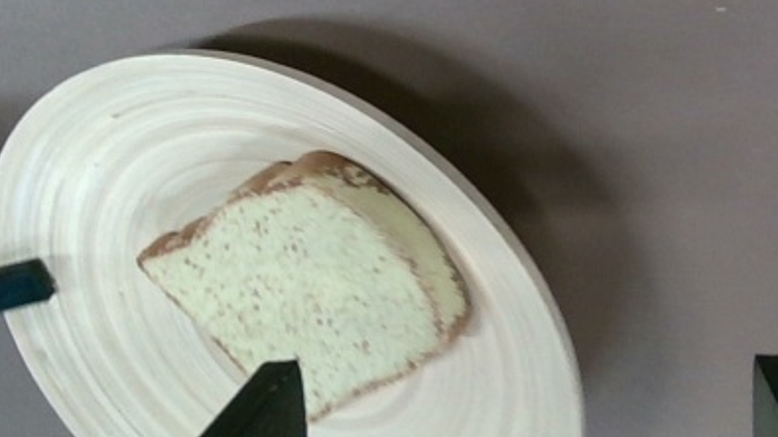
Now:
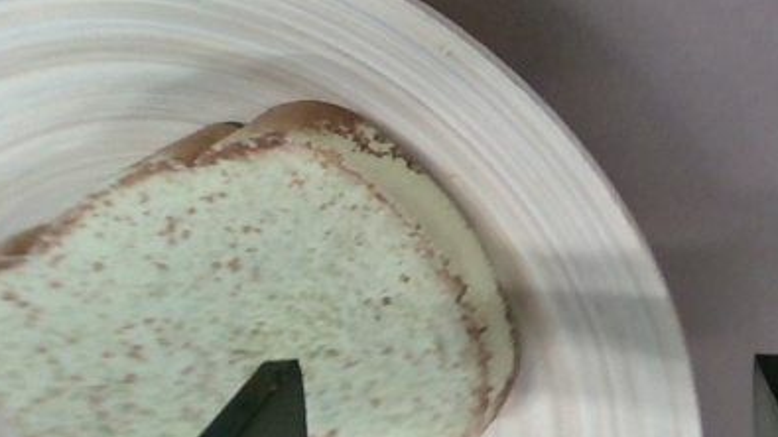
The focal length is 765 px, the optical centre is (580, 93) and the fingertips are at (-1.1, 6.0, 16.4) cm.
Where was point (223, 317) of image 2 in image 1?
[295, 276]
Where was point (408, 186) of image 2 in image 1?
[376, 204]
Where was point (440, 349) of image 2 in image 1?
[411, 299]
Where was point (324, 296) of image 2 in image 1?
[343, 266]
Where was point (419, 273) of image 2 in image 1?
[389, 256]
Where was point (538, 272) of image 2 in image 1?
[466, 250]
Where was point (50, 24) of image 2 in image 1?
[178, 113]
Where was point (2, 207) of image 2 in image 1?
[181, 207]
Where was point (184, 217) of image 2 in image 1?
[263, 221]
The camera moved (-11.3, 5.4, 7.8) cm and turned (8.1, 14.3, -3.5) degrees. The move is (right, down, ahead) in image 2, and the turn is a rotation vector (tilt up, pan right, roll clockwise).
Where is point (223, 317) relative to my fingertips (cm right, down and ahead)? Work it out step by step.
In image 1: (295, 276)
Lens distortion: small
With the camera's turn undone = (295, 276) rotated by (-8.1, -14.3, 3.5) degrees = (10, 404)
Parallax in x = 10 - 223 = -213 px
Pixels from centre = 10 - 580 = -570 px
Depth = (focal length * move right - pixels from centre * move ahead) / parallax = (765 * (-11.3) - (-570) * 7.8) / (-213) = (-8644.5 - (-4446)) / (-213) = -4198.5 / (-213) = 19.7 cm
Right of the camera = (x - centre x) * depth / focal length = (223 - 580) * 19.7 / 765 = -9.2 cm
Down from the camera = (y - centre y) * depth / focal length = (317 - 93) * 19.7 / 765 = 5.8 cm
From the fingertips = (right, down, depth) - fingertips = (-9.2, 5.8, 19.7) - (-1.1, 6.0, 16.4) = (-8.1, -0.2, 3.3) cm
Between the fingers? no
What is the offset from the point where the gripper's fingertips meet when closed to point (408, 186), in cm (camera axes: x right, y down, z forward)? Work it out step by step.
In image 1: (376, 204)
Lens distortion: small
With the camera's turn undone = (376, 204) rotated by (-8.1, -14.3, 3.5) degrees = (129, 316)
Parallax in x = 129 - 408 = -279 px
Pixels from centre = 129 - 580 = -451 px
Depth = (focal length * move right - pixels from centre * move ahead) / parallax = (765 * (-11.3) - (-451) * 7.8) / (-279) = (-8644.5 - (-3517.8)) / (-279) = -5126.7 / (-279) = 18.4 cm
Right of the camera = (x - centre x) * depth / focal length = (408 - 580) * 18.4 / 765 = -4.1 cm
Down from the camera = (y - centre y) * depth / focal length = (186 - 93) * 18.4 / 765 = 2.2 cm
From the fingertips = (right, down, depth) - fingertips = (-4.1, 2.2, 18.4) - (-1.1, 6.0, 16.4) = (-3.0, -3.8, 2.0) cm
Between the fingers? no
